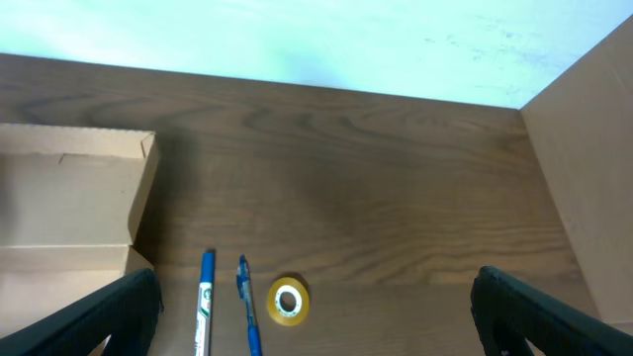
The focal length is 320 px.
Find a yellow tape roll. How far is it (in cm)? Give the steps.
Location: (287, 285)
Edges: (288, 277), (288, 325)
Span in the image = 325 - 277 = 48 px
Real span ≈ 5.8 cm
Depth = focal length · real span / span in the image = 320 · 5.8 / 48 = 38.7 cm
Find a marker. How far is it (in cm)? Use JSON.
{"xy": [205, 290], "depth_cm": 39.7}
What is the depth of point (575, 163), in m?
0.54
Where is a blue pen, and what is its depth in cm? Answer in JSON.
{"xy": [242, 278], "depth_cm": 42.1}
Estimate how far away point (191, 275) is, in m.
0.41
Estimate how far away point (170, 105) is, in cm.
52.4
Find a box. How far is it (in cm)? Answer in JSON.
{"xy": [77, 171], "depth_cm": 38.0}
